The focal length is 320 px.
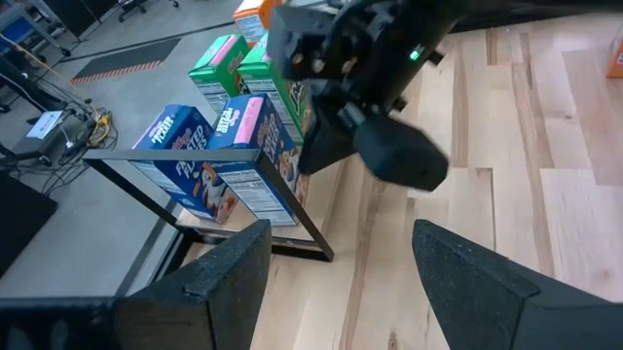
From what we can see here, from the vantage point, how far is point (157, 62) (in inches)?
121.57

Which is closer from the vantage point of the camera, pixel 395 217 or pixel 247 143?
pixel 247 143

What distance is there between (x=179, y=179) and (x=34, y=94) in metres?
3.292

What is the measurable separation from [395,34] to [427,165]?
0.278ft

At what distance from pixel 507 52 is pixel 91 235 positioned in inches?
87.06

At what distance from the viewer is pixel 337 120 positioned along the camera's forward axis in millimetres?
242

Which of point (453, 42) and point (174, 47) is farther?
point (174, 47)

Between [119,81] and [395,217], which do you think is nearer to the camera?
[395,217]

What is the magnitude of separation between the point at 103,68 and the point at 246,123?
410.6cm

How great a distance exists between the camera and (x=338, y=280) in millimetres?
331

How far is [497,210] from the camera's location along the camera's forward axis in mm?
318

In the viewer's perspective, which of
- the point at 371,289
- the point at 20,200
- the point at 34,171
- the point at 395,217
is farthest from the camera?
the point at 34,171

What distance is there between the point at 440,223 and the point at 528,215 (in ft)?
0.267

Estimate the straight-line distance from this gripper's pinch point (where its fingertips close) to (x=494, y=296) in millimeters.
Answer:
53

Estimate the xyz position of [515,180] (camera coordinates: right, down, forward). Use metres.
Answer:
(0.213, 0.003, 0.331)

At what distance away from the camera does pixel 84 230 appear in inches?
75.58

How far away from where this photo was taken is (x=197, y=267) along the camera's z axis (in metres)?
0.070

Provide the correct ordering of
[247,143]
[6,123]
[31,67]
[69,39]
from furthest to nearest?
[69,39] > [6,123] > [31,67] > [247,143]

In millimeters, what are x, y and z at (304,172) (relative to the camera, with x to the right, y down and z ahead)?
(-9, -5, 286)

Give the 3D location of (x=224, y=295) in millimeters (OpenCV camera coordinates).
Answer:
(-19, 25, 66)

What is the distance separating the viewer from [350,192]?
39.2 centimetres

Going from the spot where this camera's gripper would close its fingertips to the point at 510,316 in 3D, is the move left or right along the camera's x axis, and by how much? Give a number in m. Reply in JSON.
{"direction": "right", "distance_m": 0.028}

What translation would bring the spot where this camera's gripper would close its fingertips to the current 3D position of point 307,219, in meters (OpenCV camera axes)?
(-0.017, 0.018, 0.172)

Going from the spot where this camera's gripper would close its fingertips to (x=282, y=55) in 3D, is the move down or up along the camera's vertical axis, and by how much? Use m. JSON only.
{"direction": "up", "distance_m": 0.091}

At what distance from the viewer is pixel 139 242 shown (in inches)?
67.17

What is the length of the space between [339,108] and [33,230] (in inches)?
101.12

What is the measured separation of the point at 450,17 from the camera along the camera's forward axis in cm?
19.7
